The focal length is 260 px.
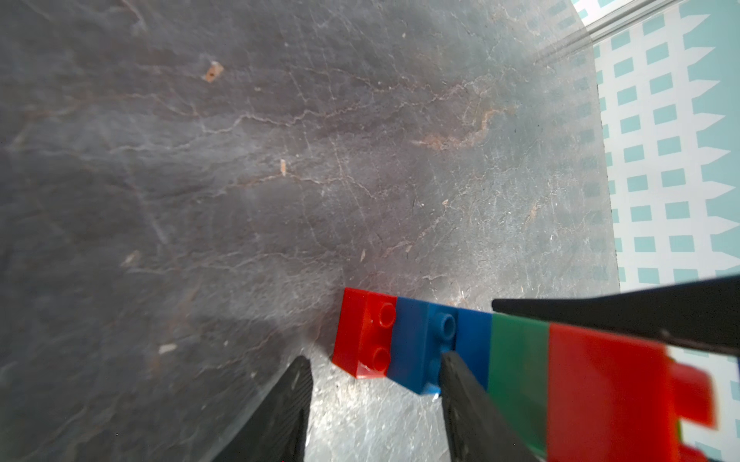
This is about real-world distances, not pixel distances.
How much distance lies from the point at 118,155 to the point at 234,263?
1.78 inches

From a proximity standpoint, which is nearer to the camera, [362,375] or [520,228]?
[362,375]

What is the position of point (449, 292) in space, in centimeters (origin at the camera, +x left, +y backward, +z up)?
(-5.2, -17.2, -4.2)

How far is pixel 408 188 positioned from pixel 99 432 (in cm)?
14.8

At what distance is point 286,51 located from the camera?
11.4 centimetres

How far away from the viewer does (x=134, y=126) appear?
0.080 meters

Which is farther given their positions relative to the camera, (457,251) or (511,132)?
(511,132)

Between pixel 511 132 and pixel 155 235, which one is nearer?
pixel 155 235

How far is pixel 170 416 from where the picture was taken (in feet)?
0.261

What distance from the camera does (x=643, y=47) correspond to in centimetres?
53.6

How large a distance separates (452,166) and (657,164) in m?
0.623

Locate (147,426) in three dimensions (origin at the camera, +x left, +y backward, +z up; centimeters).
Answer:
(6.6, -7.6, -5.6)

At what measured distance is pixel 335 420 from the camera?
113 millimetres

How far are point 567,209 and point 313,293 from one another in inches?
14.79

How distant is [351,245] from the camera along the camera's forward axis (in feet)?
0.415

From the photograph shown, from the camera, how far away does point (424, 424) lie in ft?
0.481

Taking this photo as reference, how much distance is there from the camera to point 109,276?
7.4cm

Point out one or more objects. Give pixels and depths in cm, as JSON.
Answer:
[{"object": "blue brick", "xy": [412, 348], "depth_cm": 10.2}]
